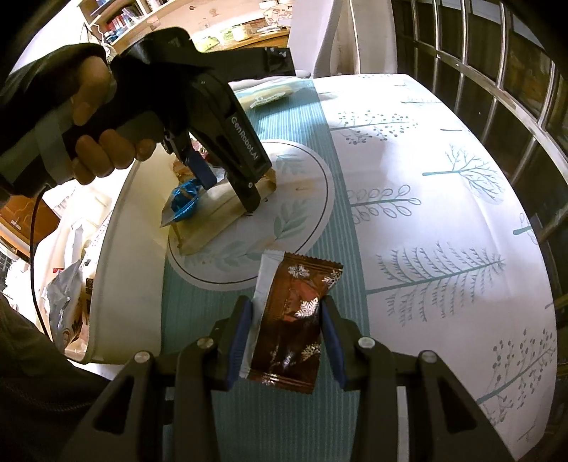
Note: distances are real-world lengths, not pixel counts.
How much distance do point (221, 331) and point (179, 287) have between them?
140mm

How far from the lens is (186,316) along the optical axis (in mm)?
183

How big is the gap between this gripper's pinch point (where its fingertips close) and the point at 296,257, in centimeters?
3.0

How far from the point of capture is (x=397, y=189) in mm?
190

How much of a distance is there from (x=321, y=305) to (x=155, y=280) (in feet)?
0.55

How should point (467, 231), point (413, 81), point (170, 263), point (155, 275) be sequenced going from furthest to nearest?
1. point (413, 81)
2. point (170, 263)
3. point (155, 275)
4. point (467, 231)

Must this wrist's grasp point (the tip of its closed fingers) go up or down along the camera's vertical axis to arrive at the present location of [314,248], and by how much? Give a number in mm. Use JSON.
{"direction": "up", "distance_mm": 33}

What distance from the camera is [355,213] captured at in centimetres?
18.9

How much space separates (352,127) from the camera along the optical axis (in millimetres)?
249

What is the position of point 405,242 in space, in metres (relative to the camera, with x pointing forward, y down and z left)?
(0.165, -0.002, -0.102)

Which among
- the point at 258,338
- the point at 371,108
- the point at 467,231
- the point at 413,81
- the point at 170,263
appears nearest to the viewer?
the point at 258,338

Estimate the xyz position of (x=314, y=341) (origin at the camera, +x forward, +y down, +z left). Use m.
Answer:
(0.107, 0.051, -0.016)

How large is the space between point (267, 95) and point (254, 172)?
0.22 m

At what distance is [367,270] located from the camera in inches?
6.43

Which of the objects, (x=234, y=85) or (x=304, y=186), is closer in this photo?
(x=304, y=186)

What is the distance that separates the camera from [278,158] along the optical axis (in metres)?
0.25

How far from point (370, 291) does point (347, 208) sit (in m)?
0.08

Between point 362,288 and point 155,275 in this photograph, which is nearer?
point 362,288

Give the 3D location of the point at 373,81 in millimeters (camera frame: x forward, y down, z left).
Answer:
(308, -317, -173)

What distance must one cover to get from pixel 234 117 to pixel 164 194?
0.539 feet

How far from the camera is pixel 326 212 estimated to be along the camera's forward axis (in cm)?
19.7

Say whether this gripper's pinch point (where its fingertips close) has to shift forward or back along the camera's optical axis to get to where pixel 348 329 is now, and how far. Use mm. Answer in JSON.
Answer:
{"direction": "back", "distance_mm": 42}

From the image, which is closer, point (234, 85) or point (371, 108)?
point (371, 108)

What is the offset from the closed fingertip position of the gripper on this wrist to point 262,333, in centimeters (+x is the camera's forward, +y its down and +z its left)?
(-1.8, 1.1, 1.3)

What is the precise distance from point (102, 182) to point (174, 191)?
265 millimetres

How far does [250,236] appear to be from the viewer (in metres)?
0.21

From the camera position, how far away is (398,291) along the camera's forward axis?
0.15 meters
